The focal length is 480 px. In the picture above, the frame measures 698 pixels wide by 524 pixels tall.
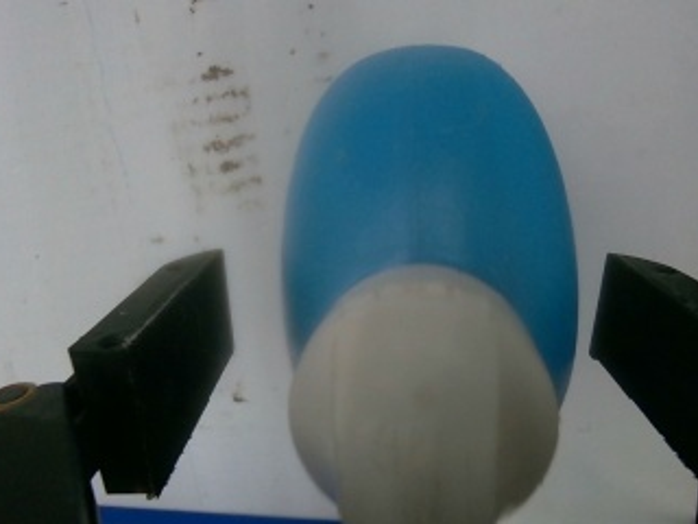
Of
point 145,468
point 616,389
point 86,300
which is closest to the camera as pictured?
point 145,468

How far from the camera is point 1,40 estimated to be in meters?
0.250

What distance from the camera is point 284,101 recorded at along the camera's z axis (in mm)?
233

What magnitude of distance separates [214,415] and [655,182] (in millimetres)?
270

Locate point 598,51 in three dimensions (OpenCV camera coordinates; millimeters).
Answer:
(110, -93, 204)

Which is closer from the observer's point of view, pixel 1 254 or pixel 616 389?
pixel 616 389

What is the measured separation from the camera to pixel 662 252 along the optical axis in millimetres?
221

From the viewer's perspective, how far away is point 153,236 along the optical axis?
265 millimetres

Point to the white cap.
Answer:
[426, 398]

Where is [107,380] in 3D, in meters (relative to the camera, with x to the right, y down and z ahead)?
(-0.034, 0.017, 0.068)

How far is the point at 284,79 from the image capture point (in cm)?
23.0

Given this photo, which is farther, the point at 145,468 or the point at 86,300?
the point at 86,300

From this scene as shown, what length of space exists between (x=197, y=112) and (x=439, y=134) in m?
0.202

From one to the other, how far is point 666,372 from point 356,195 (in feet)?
0.198

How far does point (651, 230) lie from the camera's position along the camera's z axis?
0.220 meters

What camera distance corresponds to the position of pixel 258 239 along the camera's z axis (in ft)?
0.835

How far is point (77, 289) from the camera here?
28.3 centimetres

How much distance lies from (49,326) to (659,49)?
356 mm
